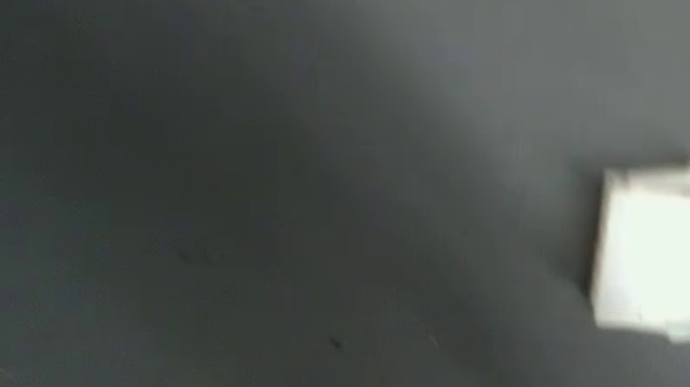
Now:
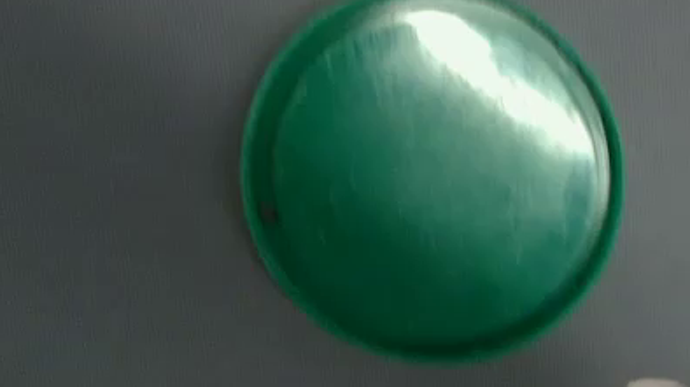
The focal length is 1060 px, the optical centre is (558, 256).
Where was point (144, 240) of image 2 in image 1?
out of view
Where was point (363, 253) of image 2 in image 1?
out of view
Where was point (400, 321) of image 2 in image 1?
out of view
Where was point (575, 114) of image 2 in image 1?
out of view
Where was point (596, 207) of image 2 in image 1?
out of view
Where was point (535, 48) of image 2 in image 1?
out of view
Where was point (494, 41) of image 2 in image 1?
out of view
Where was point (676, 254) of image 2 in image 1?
out of view
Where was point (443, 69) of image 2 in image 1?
out of view
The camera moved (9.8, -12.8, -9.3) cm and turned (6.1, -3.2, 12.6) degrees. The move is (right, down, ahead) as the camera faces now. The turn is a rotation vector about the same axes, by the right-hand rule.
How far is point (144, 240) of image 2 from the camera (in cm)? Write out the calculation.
Match in image 1: out of view, so can't triangulate
Depth by eye ≈ 24.9 cm
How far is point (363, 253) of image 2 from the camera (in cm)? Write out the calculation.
Match in image 1: out of view, so can't triangulate
Depth by eye ≈ 25.2 cm
